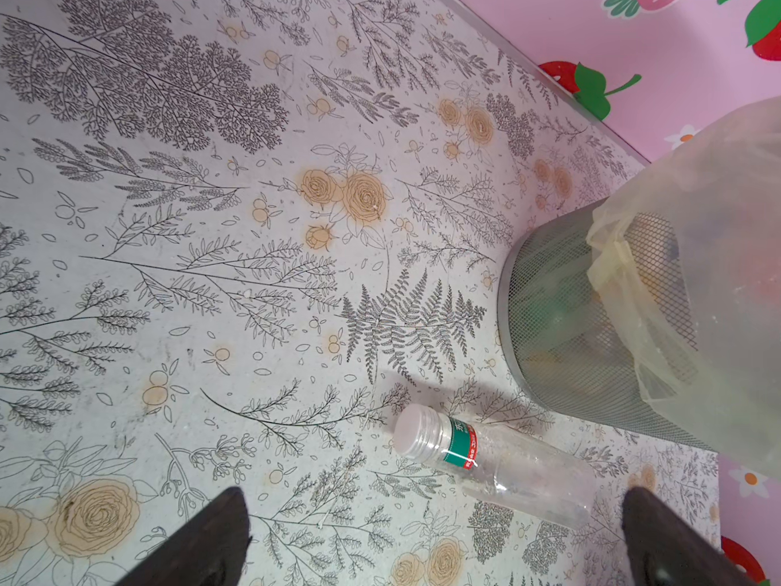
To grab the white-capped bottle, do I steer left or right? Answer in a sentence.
Relative to my fingers, the white-capped bottle is on my right.
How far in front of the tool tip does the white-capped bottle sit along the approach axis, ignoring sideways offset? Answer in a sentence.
Projected onto the approach axis, the distance from the fingertips to the white-capped bottle comes to 0.153 m.
